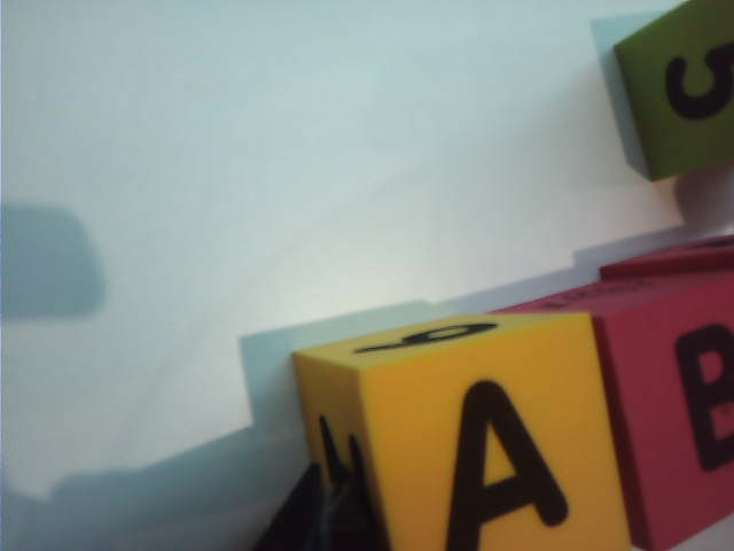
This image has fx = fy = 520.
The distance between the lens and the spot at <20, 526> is 0.109 m.
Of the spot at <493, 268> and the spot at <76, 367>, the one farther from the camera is the spot at <493, 268>.
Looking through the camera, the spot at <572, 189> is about 0.169 m away.
